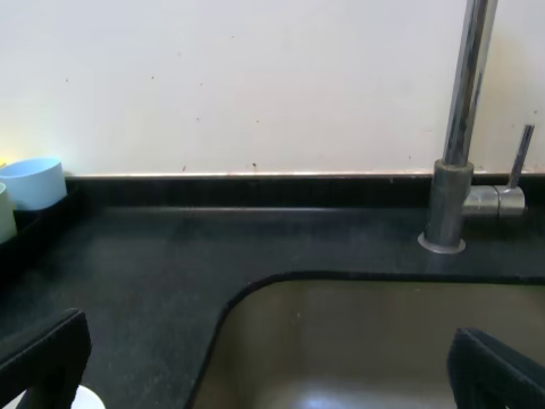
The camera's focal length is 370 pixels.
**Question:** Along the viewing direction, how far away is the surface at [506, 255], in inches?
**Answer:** 15.0in.

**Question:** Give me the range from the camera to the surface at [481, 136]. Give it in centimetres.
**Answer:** 45.6cm.

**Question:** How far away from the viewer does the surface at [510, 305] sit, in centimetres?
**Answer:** 35.0cm.

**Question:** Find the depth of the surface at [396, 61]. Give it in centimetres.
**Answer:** 42.5cm.

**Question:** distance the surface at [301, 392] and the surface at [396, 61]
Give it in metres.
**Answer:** 0.360m.

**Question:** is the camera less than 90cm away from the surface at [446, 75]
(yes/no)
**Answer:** Yes.

